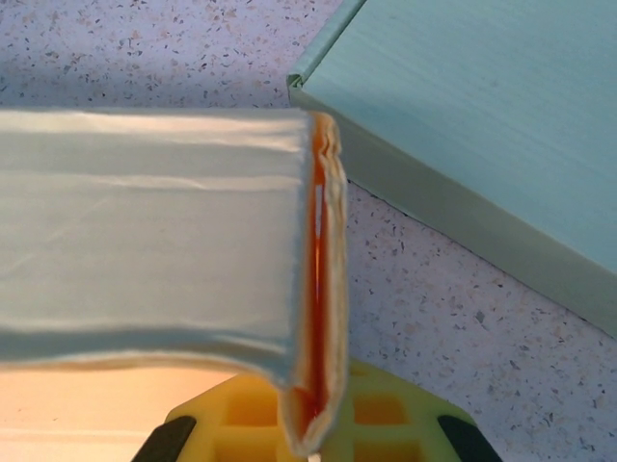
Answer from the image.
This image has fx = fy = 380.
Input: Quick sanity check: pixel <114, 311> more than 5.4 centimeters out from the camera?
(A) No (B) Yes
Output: B
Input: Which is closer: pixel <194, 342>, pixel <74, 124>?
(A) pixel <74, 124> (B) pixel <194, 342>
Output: B
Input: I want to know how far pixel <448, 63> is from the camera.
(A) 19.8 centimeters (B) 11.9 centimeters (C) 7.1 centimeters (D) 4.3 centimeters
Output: B
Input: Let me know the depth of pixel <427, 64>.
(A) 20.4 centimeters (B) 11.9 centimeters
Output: B
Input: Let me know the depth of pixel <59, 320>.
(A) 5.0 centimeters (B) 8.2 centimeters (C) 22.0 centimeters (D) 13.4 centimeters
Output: B
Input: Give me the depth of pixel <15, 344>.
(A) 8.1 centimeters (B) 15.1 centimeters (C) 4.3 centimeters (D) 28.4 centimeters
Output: A
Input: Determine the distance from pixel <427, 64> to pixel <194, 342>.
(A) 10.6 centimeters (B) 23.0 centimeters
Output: A
